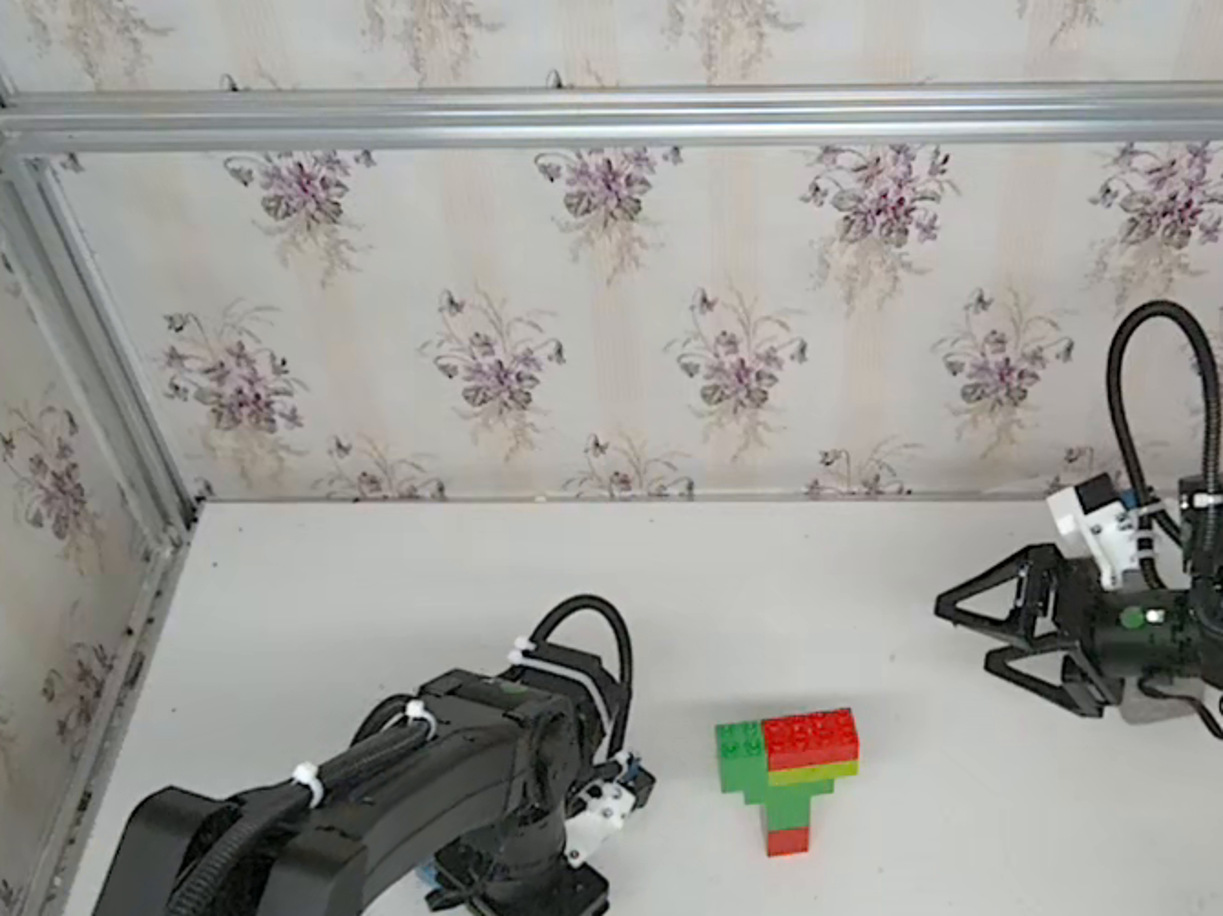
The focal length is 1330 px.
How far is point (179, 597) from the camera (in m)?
1.161
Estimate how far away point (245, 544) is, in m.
1.200
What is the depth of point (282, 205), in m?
1.032
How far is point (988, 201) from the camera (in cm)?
105.9
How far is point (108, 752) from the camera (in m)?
1.092
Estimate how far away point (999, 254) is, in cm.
108.6
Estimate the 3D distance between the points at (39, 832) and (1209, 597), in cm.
89.5
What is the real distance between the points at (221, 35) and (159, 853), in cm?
67.1
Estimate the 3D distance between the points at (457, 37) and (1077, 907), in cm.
76.5
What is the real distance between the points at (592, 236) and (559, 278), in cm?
4.7
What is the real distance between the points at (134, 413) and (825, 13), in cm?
66.6
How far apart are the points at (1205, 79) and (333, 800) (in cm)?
81.1
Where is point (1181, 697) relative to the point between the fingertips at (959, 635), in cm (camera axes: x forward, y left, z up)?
-10.2, -12.2, -3.7
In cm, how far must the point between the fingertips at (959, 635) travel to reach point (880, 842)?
17.8
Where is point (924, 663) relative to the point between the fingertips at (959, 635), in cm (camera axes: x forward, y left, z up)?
18.7, 0.3, -2.4
